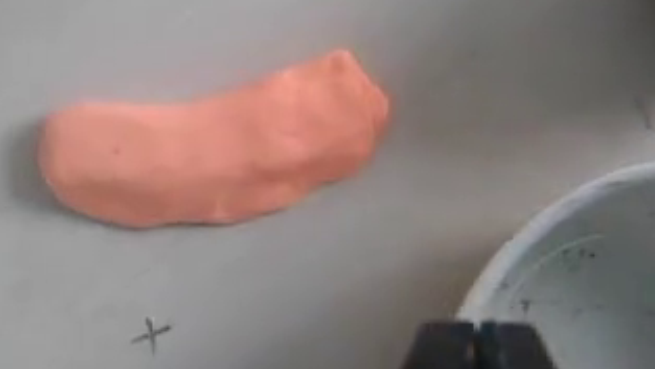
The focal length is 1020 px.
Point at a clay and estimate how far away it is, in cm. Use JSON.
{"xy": [232, 157], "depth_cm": 26.0}
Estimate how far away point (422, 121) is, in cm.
28.6
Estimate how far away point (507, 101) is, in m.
0.29
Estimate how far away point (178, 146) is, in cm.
25.8
